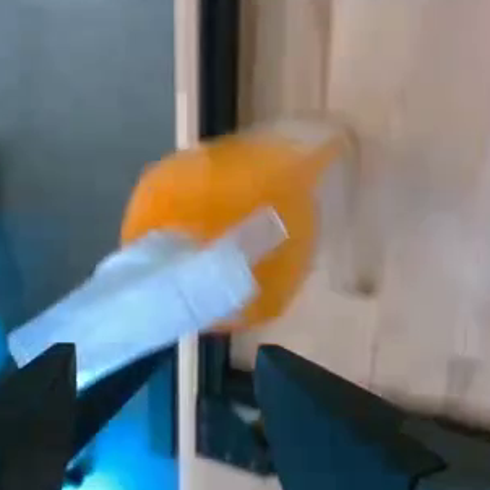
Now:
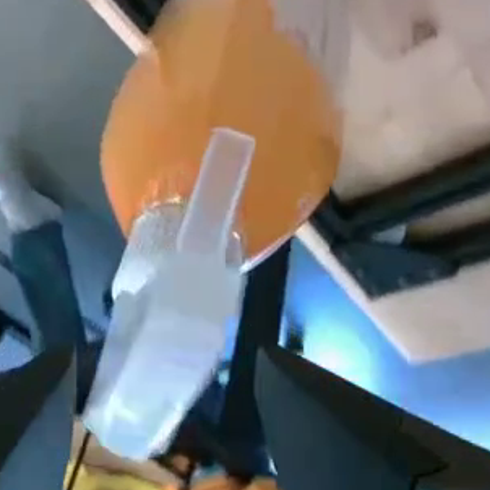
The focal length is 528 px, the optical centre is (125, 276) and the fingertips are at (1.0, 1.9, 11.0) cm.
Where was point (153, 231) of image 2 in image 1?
[161, 245]
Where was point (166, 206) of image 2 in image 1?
[171, 237]
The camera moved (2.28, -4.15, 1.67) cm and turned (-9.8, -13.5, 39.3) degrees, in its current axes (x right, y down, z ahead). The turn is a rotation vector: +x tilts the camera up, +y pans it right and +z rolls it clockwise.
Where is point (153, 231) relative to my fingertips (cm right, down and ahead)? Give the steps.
Match in image 1: (161, 245)
Lens distortion: small
Corrected for the turn = (161, 245) rotated by (9.8, 13.5, -39.3) degrees = (222, 96)
Disparity in y = 96 − 231 = -135 px
Pixels from centre = 96 − 276 = -180 px
Depth = (focal length × move down − pixels from centre × move ahead) ÷ disparity = (528 × (-4.15) − (-180) × 1.67) ÷ (-135) = (-2191.2 − (-300.6)) ÷ (-135) = -1890.6 ÷ (-135) = 14.0 cm
Right of the camera = (x − centre x) × depth ÷ focal length = (153 − 125) × 14.0 ÷ 528 = 0.7 cm
Down from the camera = (y − centre y) × depth ÷ focal length = (231 − 276) × 14.0 ÷ 528 = -1.2 cm
Offset = (right, down, depth) − fingertips = (0.7, -1.2, 14.0) − (1.0, 1.9, 11.0) = (-0.3, -3.1, 3.0) cm
Would closing now pinch that exact spot? no
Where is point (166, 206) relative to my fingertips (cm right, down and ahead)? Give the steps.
Match in image 1: (171, 237)
Lens distortion: small
Corrected for the turn = (171, 237) rotated by (9.8, 13.5, -39.3) degrees = (225, 82)
Disparity in y = 82 − 206 = -124 px
Pixels from centre = 82 − 276 = -194 px
Depth = (focal length × move down − pixels from centre × move ahead) ÷ disparity = (528 × (-4.15) − (-194) × 1.67) ÷ (-124) = (-2191.2 − (-323.98)) ÷ (-124) = -1867.22 ÷ (-124) = 15.1 cm
Right of the camera = (x − centre x) × depth ÷ focal length = (166 − 125) × 15.1 ÷ 528 = 1.2 cm
Down from the camera = (y − centre y) × depth ÷ focal length = (206 − 276) × 15.1 ÷ 528 = -2.0 cm
Offset = (right, down, depth) − fingertips = (1.2, -2.0, 15.1) − (1.0, 1.9, 11.0) = (0.2, -3.9, 4.1) cm
Would closing now pinch that exact spot? no
